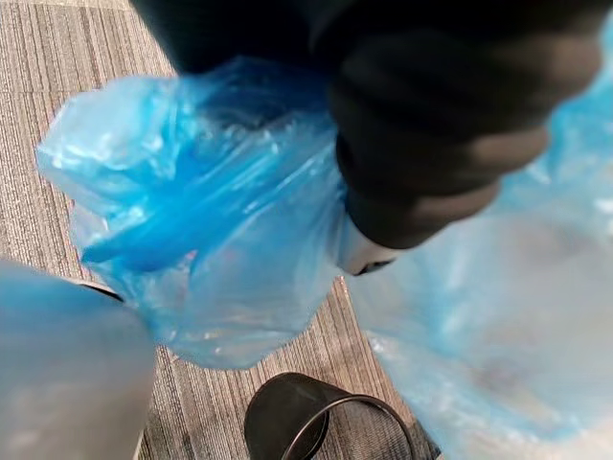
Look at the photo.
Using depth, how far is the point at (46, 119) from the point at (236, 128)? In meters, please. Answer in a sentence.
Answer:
A straight line from the point at (46, 119) to the point at (236, 128) would be 0.653 m long.
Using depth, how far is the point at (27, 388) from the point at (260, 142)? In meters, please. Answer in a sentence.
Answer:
A straight line from the point at (27, 388) to the point at (260, 142) would be 0.124 m long.
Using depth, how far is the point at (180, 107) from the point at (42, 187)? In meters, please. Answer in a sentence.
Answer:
A straight line from the point at (180, 107) to the point at (42, 187) would be 0.595 m long.
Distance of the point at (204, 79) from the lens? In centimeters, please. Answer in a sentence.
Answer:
Looking through the camera, the point at (204, 79) is about 8.4 cm away.
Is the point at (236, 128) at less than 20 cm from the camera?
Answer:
Yes
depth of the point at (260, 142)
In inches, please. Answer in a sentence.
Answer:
From where the picture was taken, the point at (260, 142) is about 3.5 in away.
